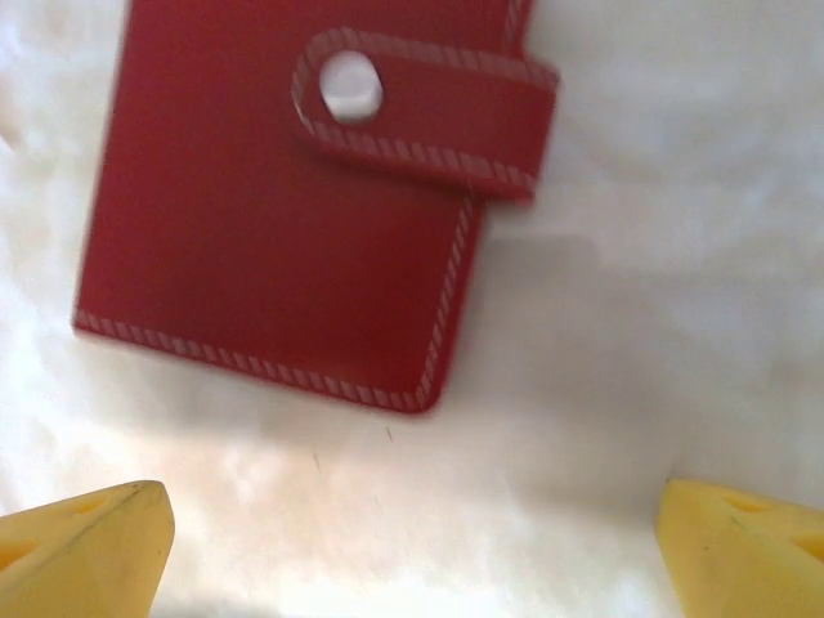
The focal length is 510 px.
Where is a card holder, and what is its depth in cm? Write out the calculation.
Pixel: (283, 206)
Edge pixels: (107, 142), (485, 209)
Size in the image = √((485 - 107)² + (209 - 142)²) = 384 px
Actual size ≈ 7.4 cm
Distance from the camera = focal length × actual size / size in the image = 510 × 7.4 / 384 = 9.8 cm
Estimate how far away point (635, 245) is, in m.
0.094
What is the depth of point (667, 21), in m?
0.091
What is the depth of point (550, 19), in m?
0.095
